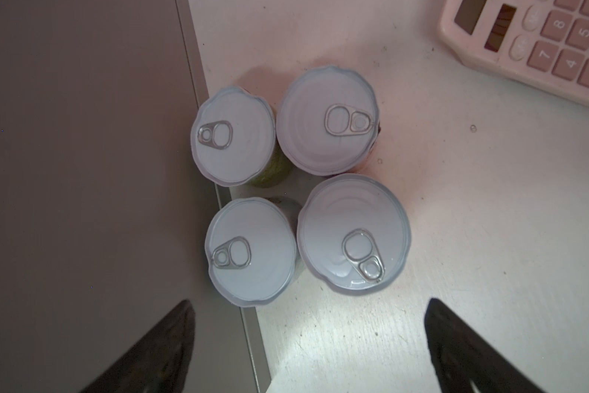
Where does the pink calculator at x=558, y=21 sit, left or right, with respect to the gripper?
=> Right.
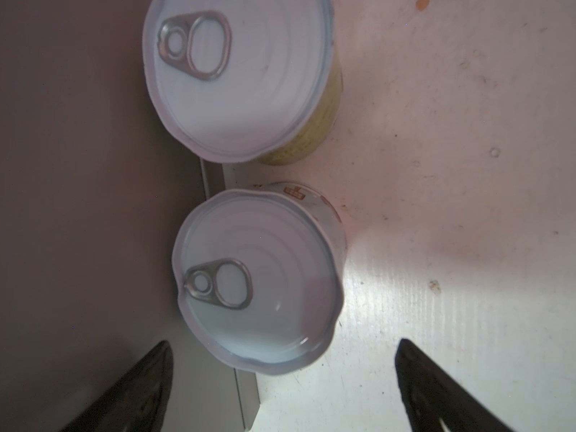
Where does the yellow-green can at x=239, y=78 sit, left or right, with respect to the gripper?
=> Left.
